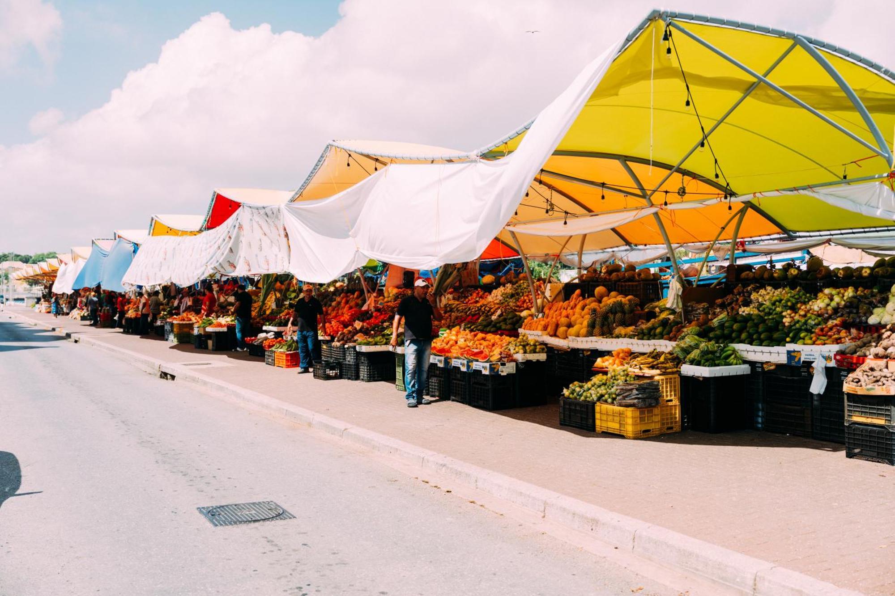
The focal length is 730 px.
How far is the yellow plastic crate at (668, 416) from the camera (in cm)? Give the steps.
Edge pixels: (669, 402), (669, 433)
Real span: about 40.3 cm
Span in pixels = 433 - 402 = 31 px
Distance = focal length * real span / span in pixels = 730 * 40.3 / 31 = 949.0 cm
